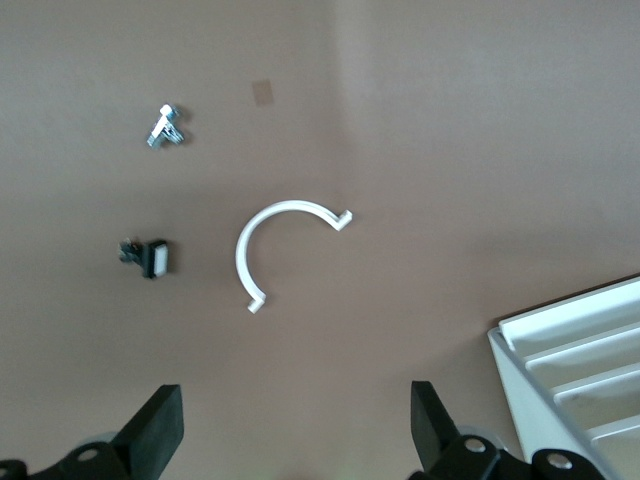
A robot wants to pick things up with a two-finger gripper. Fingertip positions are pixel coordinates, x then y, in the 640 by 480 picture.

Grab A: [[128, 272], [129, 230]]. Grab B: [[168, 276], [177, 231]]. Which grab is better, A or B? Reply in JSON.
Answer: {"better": "A", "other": "slips"}

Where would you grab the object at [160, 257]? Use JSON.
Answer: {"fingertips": [[133, 274], [162, 228]]}

